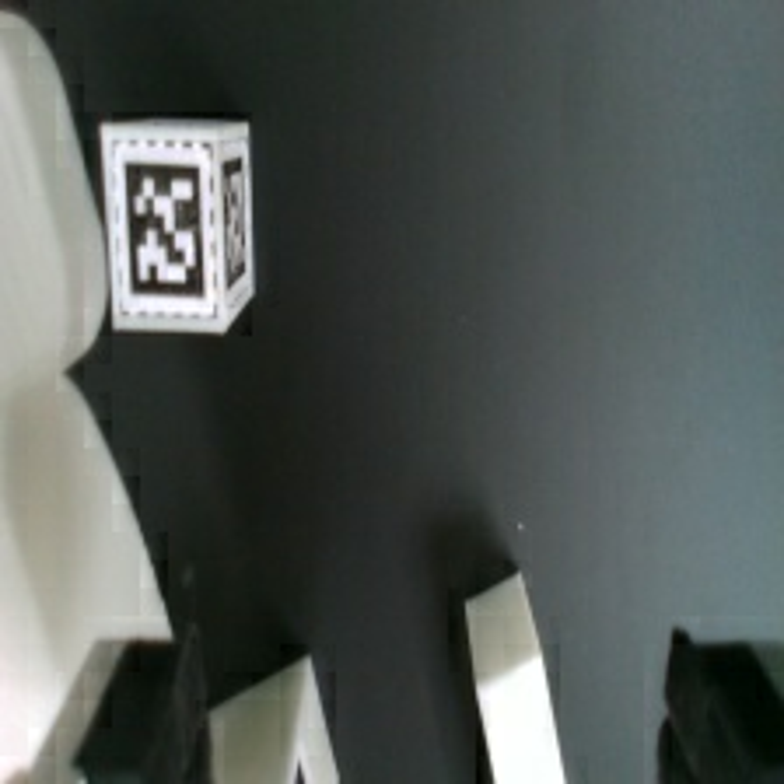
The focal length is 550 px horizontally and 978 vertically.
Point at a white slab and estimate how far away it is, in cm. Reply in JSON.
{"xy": [509, 677], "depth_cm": 16.4}
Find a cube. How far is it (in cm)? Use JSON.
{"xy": [176, 190], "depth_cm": 14.6}
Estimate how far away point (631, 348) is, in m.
0.181
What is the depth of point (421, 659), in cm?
19.9
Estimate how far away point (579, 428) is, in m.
0.185
